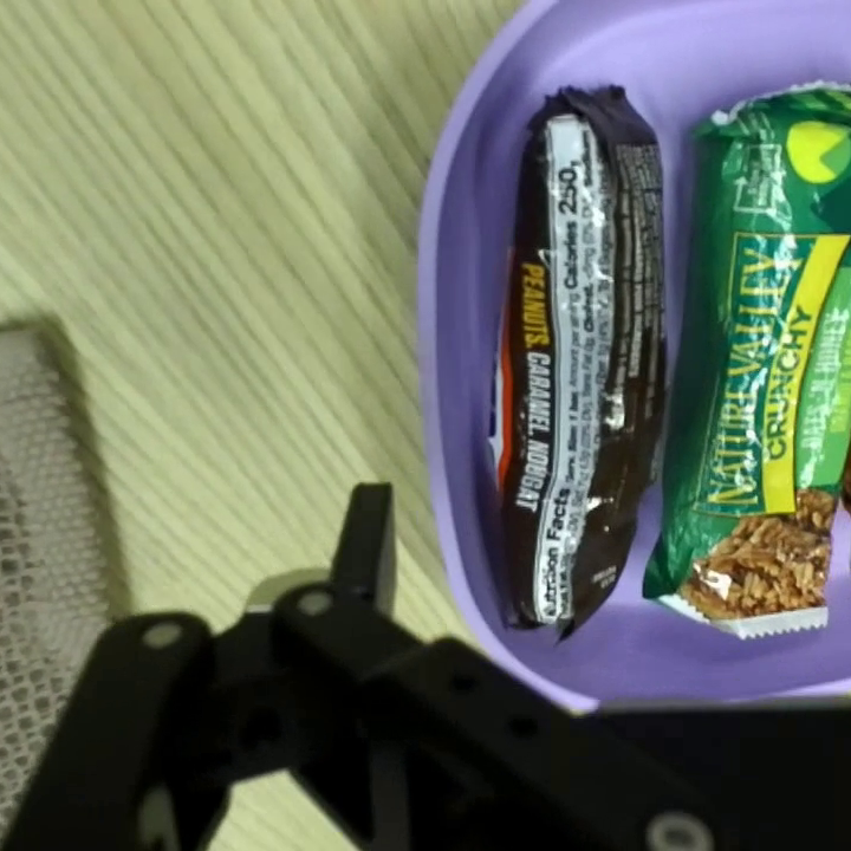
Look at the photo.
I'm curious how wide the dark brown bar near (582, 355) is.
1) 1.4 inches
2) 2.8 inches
1
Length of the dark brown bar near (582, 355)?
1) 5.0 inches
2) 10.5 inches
1
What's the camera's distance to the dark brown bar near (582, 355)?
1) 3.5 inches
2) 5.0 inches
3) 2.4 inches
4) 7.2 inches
4
